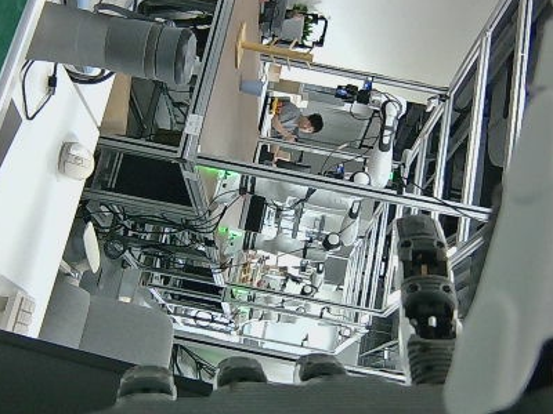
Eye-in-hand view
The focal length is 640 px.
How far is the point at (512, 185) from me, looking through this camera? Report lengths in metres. Approx. 0.093 metres
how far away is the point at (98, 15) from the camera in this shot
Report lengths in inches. Approx. 32.8 inches
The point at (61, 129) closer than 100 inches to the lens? Yes
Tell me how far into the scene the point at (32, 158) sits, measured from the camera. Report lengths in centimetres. Approx. 96.9 centimetres
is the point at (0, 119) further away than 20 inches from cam No
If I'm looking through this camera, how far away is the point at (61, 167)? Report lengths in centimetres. Approx. 108.4 centimetres
